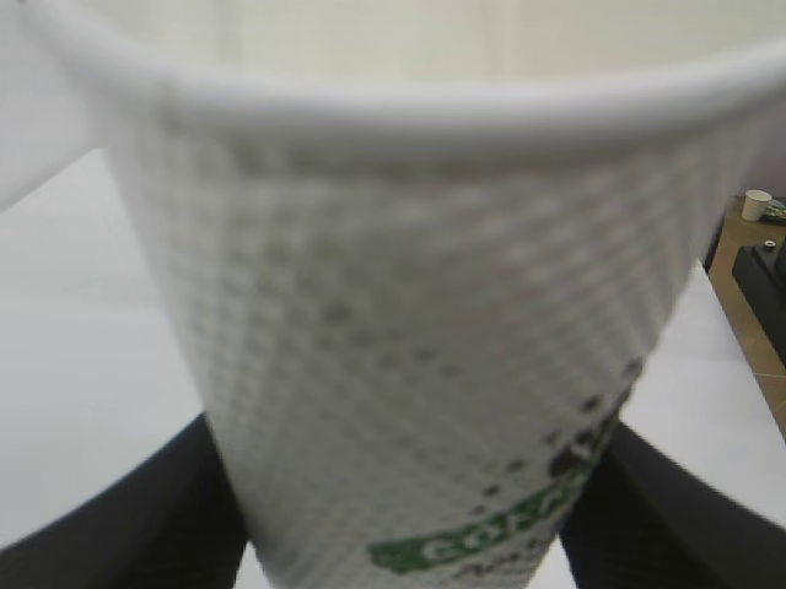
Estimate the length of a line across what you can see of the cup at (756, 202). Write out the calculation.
Physical span ≈ 11.1 cm
Endpoints: (753, 222), (759, 190)
Span in pixels = √((759 − 753)² + (222 − 190)²) = 33 px
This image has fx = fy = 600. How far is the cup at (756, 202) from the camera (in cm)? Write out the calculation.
Depth = focal length × physical span / span in pixels = 600 × 11.1 / 33 = 201.8 cm
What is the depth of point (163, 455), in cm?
9.1
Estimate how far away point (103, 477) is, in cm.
30.7
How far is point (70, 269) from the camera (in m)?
0.464
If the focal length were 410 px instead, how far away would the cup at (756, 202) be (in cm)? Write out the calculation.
Depth = focal length × physical span / span in pixels = 410 × 11.1 / 33 = 137.9 cm
